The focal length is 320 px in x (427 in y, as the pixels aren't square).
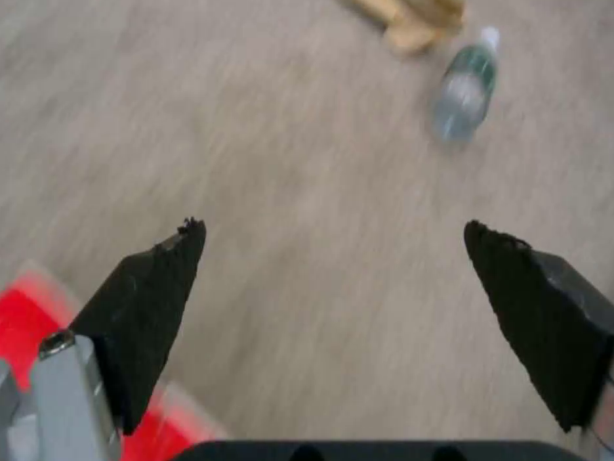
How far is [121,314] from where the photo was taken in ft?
0.24

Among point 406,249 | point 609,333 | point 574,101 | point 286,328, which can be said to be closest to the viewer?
point 609,333

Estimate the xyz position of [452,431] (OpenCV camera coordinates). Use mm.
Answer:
(121, 126, 264)

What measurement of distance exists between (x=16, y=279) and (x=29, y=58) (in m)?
0.14

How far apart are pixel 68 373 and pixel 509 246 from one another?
0.388 feet

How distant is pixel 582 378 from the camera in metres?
0.08

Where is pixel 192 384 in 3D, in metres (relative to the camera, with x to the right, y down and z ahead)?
(-0.077, 0.078, 0.215)

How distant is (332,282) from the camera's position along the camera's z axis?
275 millimetres

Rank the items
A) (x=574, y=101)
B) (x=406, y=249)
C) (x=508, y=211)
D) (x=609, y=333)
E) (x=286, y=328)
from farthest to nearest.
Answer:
(x=574, y=101)
(x=508, y=211)
(x=406, y=249)
(x=286, y=328)
(x=609, y=333)

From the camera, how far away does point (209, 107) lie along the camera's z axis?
294mm

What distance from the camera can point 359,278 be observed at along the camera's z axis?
0.934 ft

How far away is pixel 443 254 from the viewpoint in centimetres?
32.5

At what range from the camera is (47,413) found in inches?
2.31

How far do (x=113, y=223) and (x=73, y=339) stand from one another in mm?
192

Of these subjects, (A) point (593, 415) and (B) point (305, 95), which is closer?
(A) point (593, 415)

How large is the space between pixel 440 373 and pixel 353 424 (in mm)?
92

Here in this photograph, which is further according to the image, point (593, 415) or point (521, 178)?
point (521, 178)

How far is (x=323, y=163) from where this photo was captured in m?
0.31

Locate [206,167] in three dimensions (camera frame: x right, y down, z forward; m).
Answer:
(-0.085, -0.040, 0.272)

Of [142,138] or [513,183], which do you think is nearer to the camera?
[142,138]

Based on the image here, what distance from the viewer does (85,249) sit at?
8.72 inches

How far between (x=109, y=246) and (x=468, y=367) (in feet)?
1.01
